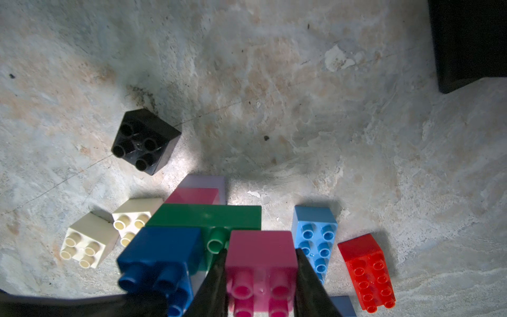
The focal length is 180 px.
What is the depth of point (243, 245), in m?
0.081
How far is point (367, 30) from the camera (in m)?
0.113
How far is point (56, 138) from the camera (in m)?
0.138
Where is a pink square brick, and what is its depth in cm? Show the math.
Pixel: (261, 262)
Endpoints: (226, 273), (296, 273)
Span in pixels = 296 - 226 = 70 px
Actual span ≈ 2.9 cm
Depth = focal length × actual span / span in pixels = 180 × 2.9 / 70 = 7.5 cm
